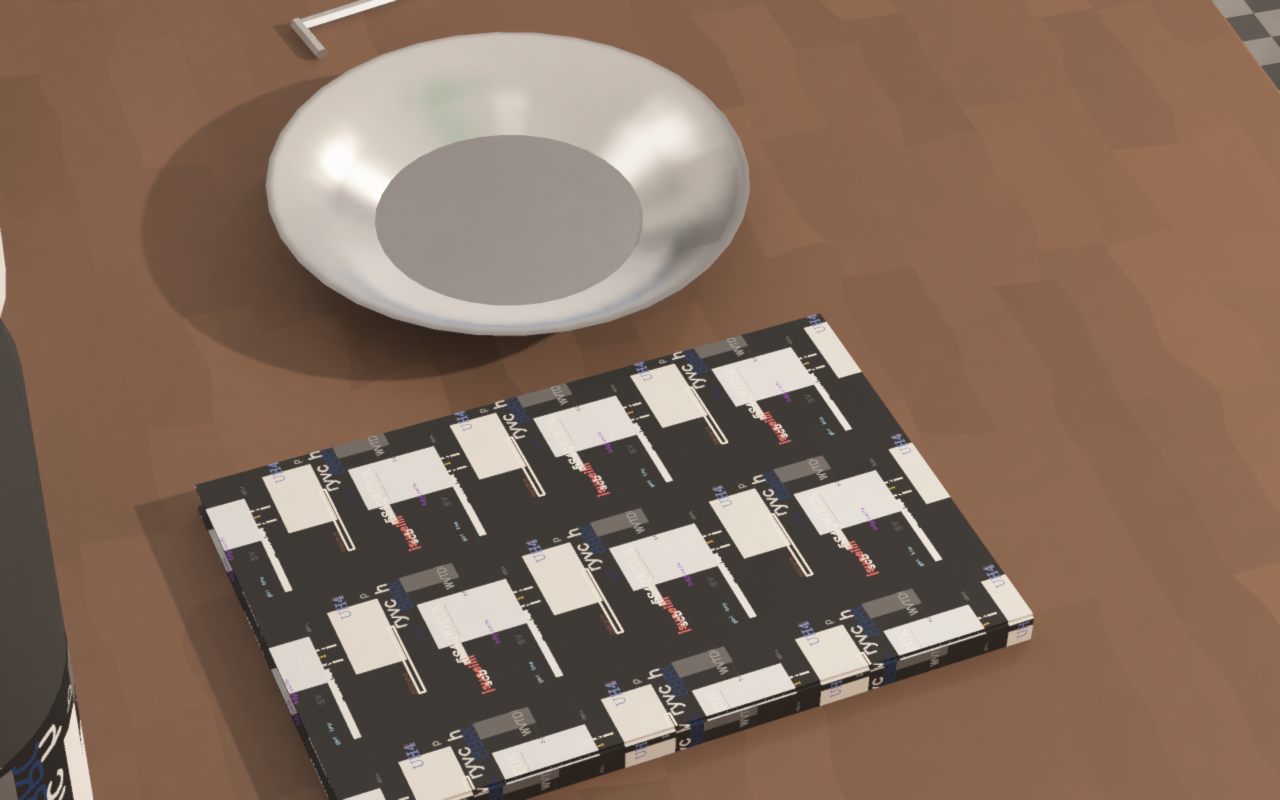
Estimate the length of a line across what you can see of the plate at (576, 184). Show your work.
Physical size ≈ 15.5 cm
Opposite edges: (266, 184), (748, 184)
Size in the image = 748 − 266 = 482 px
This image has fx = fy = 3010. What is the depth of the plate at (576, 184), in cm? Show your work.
Distance = focal length × physical size / size in the image = 3010 × 15.5 / 482 = 96.8 cm
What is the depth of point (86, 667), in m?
0.844
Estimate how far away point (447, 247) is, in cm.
97.4
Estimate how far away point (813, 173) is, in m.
1.012
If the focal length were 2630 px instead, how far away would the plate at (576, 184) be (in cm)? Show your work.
Distance = focal length × physical size / size in the image = 2630 × 15.5 / 482 = 84.6 cm
